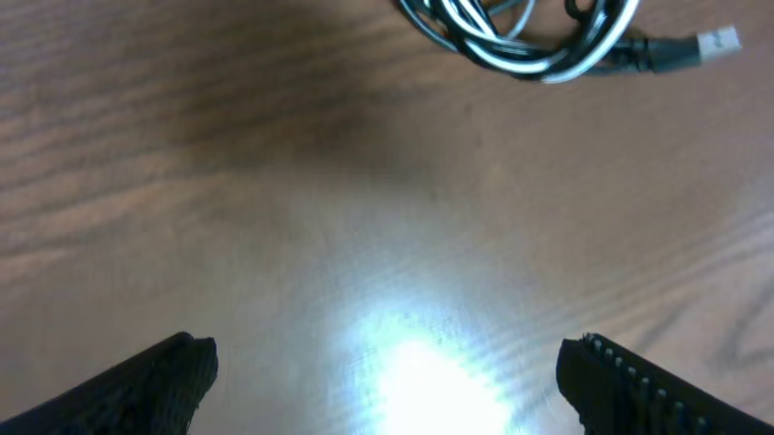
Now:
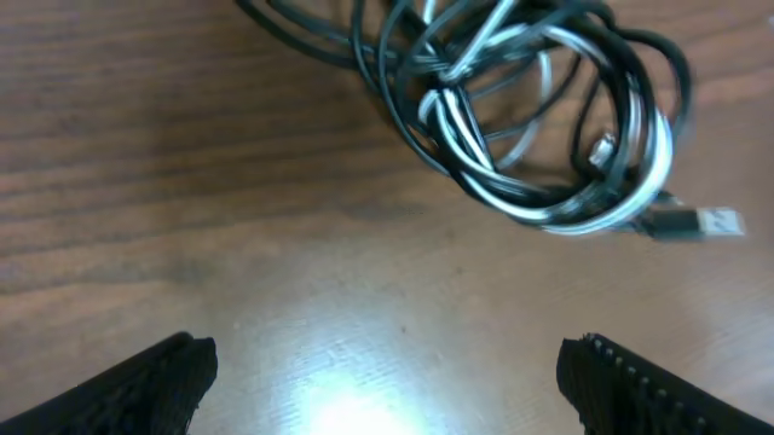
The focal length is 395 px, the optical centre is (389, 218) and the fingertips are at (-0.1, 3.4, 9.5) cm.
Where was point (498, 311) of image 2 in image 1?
[522, 175]
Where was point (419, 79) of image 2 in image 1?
out of view
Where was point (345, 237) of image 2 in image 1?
[370, 122]
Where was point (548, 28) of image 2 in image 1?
out of view
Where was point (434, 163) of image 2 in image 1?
[443, 41]
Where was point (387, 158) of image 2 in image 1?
[402, 47]
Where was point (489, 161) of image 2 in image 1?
[491, 28]
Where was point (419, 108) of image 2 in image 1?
out of view
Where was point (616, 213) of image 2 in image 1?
[601, 47]
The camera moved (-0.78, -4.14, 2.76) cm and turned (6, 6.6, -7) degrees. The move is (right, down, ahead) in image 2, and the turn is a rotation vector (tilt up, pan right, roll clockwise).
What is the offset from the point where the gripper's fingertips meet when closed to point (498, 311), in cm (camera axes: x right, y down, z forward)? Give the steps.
Match in image 1: (522, 175)
Lens distortion: small
With the camera's turn undone = (522, 175) rotated by (-6, -6.6, 7) degrees = (474, 230)
Shift in y = 230 - 311 = -81 px
Pixels from centre = 230 - 218 = 12 px
Depth = (focal length * move down - pixels from centre * move ahead) / shift = (395 * (-4.14) - 12 * 2.76) / (-81) = (-1635.3 - 33.12) / (-81) = -1668.42 / (-81) = 20.6 cm
Right of the camera = (x - centre x) * depth / focal length = (498 - 389) * 20.6 / 395 = 5.7 cm
Down from the camera = (y - centre y) * depth / focal length = (311 - 218) * 20.6 / 395 = 4.9 cm
Offset = (right, down, depth) - fingertips = (5.7, 4.9, 20.6) - (-0.1, 3.4, 9.5) = (5.8, 1.5, 11.1) cm
Between the fingers? no
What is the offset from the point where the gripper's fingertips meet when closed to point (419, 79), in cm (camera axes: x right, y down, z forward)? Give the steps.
Match in image 1: out of view, so can't triangulate
Estimated depth: about 17.9 cm
Right of the camera = (x - centre x) * depth / focal length = (419 - 389) * 17.9 / 395 = 1.4 cm
Down from the camera = (y - centre y) * depth / focal length = (79 - 218) * 17.9 / 395 = -6.3 cm
Offset = (right, down, depth) - fingertips = (1.4, -6.3, 17.9) - (-0.1, 3.4, 9.5) = (1.5, -9.7, 8.4) cm
Between the fingers? no
